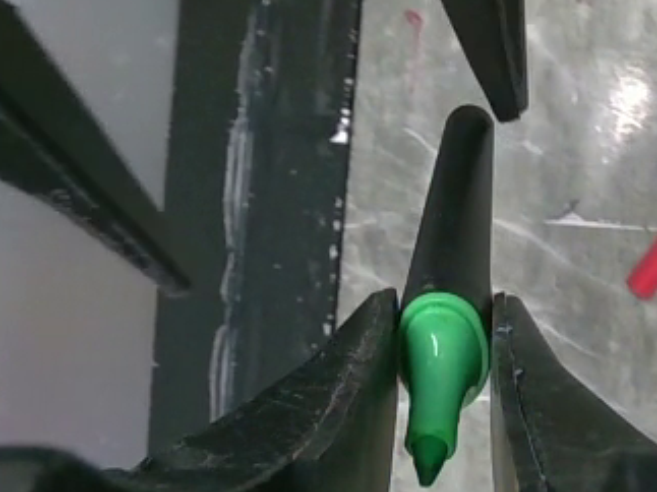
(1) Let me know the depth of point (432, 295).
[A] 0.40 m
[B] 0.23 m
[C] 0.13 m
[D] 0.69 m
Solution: [C]
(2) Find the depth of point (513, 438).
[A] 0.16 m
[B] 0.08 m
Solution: [B]
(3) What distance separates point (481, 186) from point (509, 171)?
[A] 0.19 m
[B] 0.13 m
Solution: [A]
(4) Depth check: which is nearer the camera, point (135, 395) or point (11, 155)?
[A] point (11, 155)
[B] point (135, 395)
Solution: [A]
